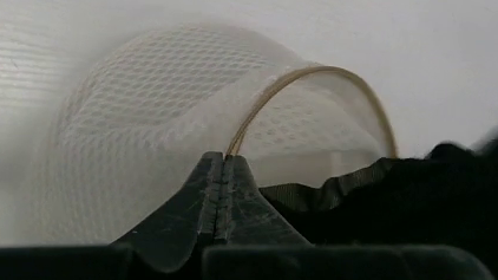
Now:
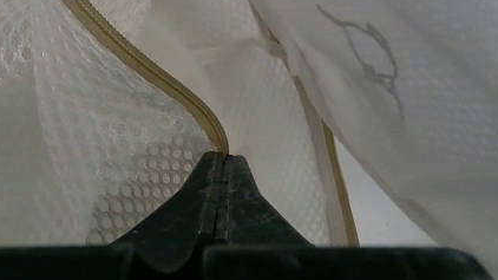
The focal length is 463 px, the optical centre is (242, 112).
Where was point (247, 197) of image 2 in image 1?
on the gripper
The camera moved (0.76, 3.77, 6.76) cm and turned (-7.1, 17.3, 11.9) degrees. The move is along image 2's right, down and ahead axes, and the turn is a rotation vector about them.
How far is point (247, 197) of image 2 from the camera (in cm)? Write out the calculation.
Match in image 1: it moves with the camera, so can't triangulate
Depth ≈ 10.4 cm
